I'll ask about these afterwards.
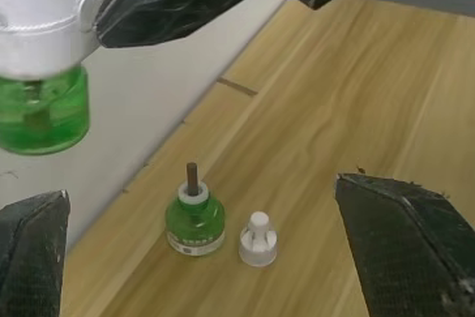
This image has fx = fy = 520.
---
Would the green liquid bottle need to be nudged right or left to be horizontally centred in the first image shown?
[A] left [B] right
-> B
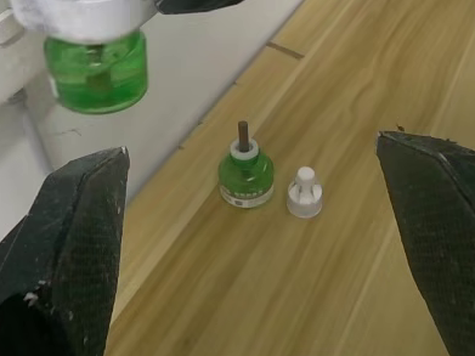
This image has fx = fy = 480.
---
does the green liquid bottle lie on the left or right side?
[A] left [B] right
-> A
